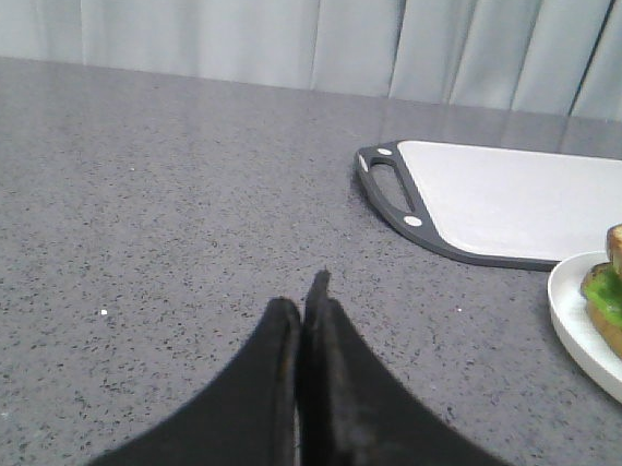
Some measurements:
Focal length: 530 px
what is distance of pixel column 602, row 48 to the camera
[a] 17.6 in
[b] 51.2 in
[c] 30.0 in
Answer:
c
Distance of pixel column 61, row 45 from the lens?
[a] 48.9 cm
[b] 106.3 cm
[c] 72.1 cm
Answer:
c
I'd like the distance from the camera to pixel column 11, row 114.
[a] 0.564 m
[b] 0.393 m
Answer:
a
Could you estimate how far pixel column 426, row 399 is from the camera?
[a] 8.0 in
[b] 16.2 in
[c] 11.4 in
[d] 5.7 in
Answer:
c
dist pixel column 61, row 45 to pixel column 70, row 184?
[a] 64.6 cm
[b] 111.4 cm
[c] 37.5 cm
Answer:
c
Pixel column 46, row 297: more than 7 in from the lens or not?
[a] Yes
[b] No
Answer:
a
